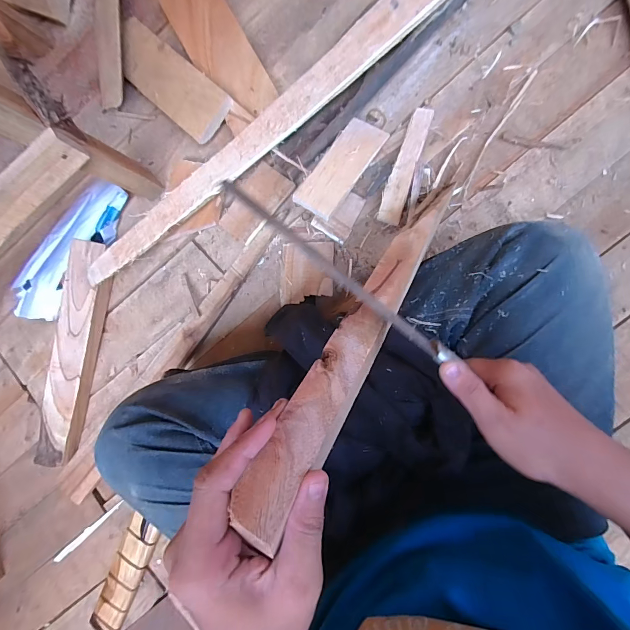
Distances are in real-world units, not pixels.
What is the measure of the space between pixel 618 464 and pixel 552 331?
0.134m

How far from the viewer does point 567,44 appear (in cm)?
49.9

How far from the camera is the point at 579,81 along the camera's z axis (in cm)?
49.8

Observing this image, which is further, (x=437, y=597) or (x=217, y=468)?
(x=437, y=597)

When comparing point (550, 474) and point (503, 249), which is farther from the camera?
point (503, 249)

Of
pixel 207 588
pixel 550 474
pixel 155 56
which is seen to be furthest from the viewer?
pixel 155 56

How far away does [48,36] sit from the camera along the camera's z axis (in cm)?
63.2

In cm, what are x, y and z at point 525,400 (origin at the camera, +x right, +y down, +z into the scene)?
(14.7, 6.0, 23.4)

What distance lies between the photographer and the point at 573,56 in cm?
50.0

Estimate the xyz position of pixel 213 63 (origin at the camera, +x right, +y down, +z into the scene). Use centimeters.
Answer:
(-16.2, -40.4, 57.3)

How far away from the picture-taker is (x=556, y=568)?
0.890 ft

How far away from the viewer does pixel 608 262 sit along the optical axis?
0.483 metres

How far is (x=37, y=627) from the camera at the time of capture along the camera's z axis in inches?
25.23

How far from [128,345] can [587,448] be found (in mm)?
636

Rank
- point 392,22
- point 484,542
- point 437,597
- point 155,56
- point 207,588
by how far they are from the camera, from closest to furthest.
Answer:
point 207,588 < point 437,597 < point 484,542 < point 392,22 < point 155,56

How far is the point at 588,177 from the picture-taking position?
0.488 metres

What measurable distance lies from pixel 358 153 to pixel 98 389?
592mm

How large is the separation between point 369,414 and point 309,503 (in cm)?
20.3

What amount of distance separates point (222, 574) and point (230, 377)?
9.96 inches

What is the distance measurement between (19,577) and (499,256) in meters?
0.934

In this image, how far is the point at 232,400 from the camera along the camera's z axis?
0.374 meters

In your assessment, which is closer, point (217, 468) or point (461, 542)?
point (217, 468)

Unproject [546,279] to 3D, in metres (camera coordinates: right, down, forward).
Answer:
(0.217, -0.033, 0.317)
